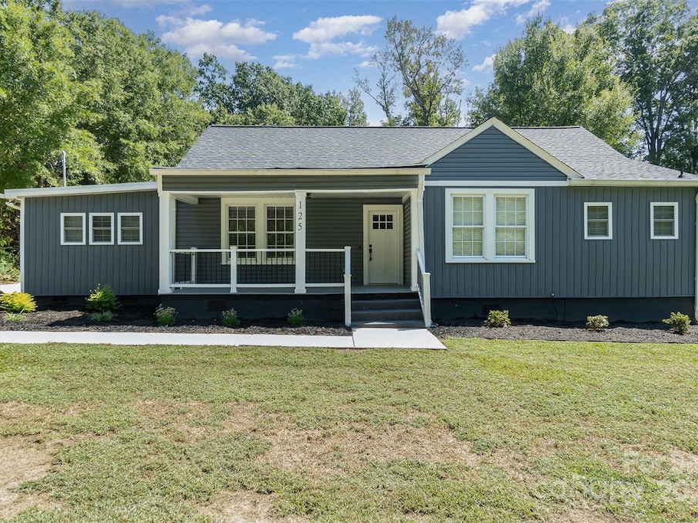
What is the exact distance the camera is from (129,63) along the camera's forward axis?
2327 cm

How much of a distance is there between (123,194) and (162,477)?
29.4 feet

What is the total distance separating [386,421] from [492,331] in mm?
4487

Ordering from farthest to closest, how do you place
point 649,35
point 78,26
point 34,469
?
1. point 649,35
2. point 78,26
3. point 34,469

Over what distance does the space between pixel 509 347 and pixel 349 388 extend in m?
3.15

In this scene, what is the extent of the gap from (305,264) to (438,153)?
153 inches

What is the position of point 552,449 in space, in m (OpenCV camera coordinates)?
(1.62, 1.49, 3.28)

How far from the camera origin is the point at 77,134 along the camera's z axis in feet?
53.9

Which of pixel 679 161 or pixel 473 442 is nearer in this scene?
pixel 473 442

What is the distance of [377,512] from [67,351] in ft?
17.8

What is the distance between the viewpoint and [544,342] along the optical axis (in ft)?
22.5

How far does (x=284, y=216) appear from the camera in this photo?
11.0m

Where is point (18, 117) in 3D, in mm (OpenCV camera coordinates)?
(-11171, -4878, 14426)

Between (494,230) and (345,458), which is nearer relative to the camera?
(345,458)

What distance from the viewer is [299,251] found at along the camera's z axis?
8.86 meters

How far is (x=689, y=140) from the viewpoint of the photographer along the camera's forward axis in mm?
31349

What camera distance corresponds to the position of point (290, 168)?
29.3 ft

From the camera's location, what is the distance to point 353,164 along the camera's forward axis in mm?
9547

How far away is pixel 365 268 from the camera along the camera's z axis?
1094 centimetres

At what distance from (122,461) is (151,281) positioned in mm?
7713

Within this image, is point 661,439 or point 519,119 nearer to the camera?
point 661,439

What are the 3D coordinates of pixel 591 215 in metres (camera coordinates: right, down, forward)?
(5.36, -1.01, 9.12)

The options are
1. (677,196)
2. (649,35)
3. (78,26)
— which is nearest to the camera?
(677,196)
